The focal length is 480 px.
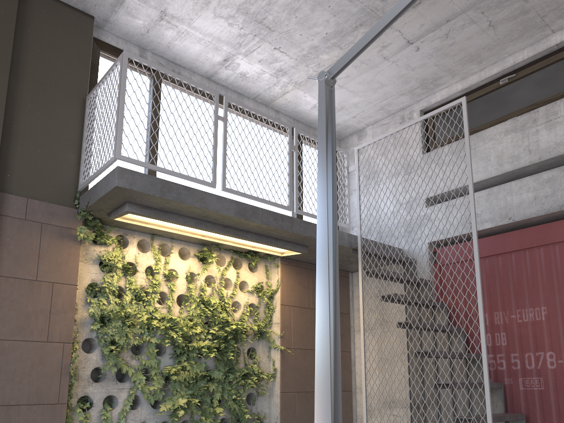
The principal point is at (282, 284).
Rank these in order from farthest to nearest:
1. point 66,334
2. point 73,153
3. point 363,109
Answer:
point 363,109 > point 73,153 > point 66,334

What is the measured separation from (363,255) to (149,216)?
2490 mm

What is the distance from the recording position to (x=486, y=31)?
4914mm

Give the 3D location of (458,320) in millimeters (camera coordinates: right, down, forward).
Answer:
(1997, 414, 5464)

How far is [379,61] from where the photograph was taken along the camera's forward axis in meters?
5.39

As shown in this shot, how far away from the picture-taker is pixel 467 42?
508 centimetres

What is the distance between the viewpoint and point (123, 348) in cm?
451

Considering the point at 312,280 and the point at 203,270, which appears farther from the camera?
the point at 312,280

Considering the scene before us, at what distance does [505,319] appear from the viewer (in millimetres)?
5064

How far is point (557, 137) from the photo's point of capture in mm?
4789

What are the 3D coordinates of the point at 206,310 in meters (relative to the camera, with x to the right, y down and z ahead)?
(-0.80, 0.28, 5.13)

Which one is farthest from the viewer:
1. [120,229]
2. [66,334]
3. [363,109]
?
[363,109]

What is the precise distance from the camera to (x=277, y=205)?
15.5 ft

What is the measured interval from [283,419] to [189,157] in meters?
3.12

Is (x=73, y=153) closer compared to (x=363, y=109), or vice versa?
(x=73, y=153)

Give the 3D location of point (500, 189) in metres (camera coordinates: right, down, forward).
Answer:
(2.34, -1.01, 5.16)

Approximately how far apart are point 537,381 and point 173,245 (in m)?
3.90

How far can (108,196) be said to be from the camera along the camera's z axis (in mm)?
3888

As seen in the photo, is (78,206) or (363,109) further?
(363,109)

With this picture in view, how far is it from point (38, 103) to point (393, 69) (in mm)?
3746

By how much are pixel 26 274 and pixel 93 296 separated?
2.43 ft

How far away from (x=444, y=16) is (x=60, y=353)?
4.74 m

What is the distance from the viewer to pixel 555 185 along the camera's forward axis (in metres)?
4.74
